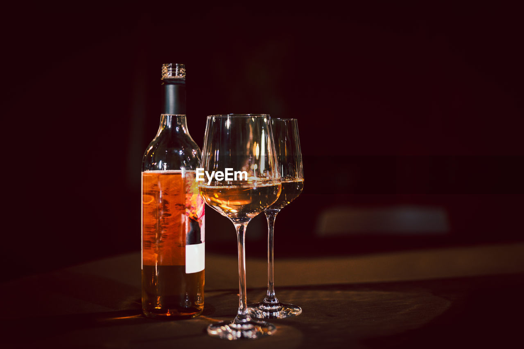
### Let me check the distance from the wine glass base @ (241, 329) to the wine glass @ (240, 194). No need to be exact.
From the wine glass base @ (241, 329) to the wine glass @ (240, 194) it is 15 centimeters.

### How long is the wine glass @ (240, 194), as best you can tell? No need to be exact.
The span of the wine glass @ (240, 194) along its longest direction is 24 centimeters.

### wondering how long the wine bottle @ (173, 210) is
No need to be exact.
Taking its longest dimension, the wine bottle @ (173, 210) measures about 30 centimeters.

### Along its longest axis, how long is the wine glass base @ (241, 329)? No need to be exact.
Lengthwise, the wine glass base @ (241, 329) comes in at around 8 centimeters.

### Judging by the image, how wide do you think the bottle label @ (172, 220) is? No need to be exact.
Measured across, the bottle label @ (172, 220) comes to 7 centimeters.

### Report the longest visible dimension of the wine glass rim @ (240, 115). No need to be exact.
Along its longest axis, the wine glass rim @ (240, 115) measures 7 centimeters.

### The length of the bottle label @ (172, 220) is what? No need to be exact.
A ruler laid along the bottle label @ (172, 220) would read about 12 centimeters.

